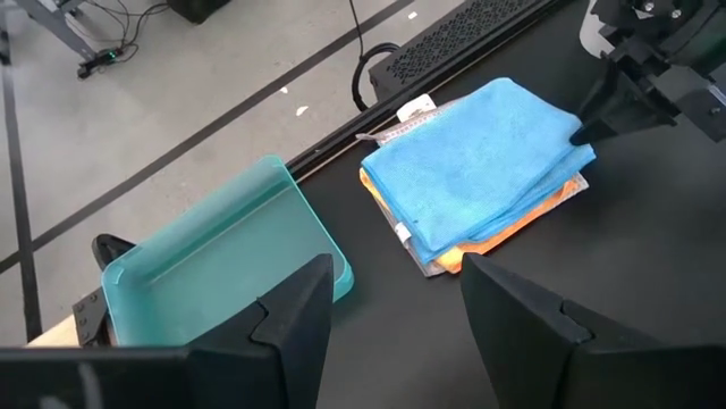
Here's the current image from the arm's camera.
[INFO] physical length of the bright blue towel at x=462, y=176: 224 millimeters
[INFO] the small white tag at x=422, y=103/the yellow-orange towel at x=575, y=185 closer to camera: the yellow-orange towel
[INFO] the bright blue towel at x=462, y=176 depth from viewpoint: 403 millimeters
